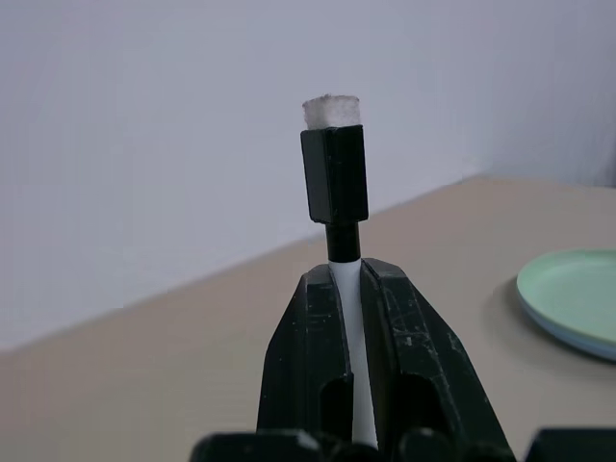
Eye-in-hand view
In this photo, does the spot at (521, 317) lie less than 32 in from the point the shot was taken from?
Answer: yes
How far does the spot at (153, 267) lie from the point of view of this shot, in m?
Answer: 0.578
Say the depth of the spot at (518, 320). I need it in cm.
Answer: 37.4
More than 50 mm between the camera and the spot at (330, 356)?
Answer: yes
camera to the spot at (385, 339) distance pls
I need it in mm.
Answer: 68
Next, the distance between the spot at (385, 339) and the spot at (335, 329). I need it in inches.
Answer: 0.4
